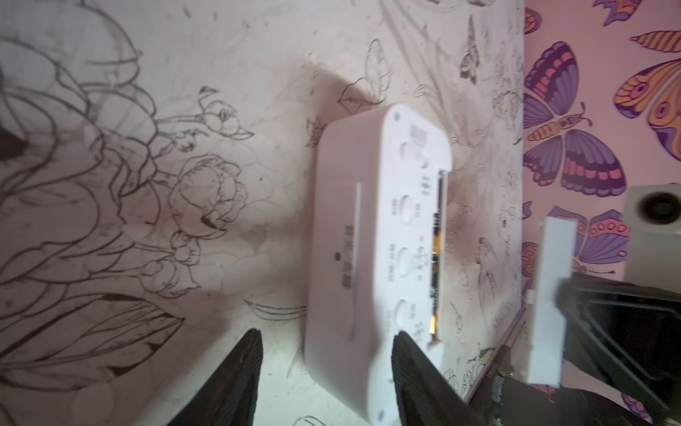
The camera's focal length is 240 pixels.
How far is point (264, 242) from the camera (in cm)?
11.5
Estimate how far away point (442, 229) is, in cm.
14.5
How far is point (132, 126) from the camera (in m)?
0.081
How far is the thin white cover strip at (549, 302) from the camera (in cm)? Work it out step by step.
Actual size ≈ 9.7 cm
Opposite edges: (541, 384), (559, 218)
Apparent size = sqrt((559 - 541)^2 + (384 - 218)^2) = 167 px
Distance from the camera = focal length * actual size / apparent size = 240 * 9.7 / 167 = 13.9 cm
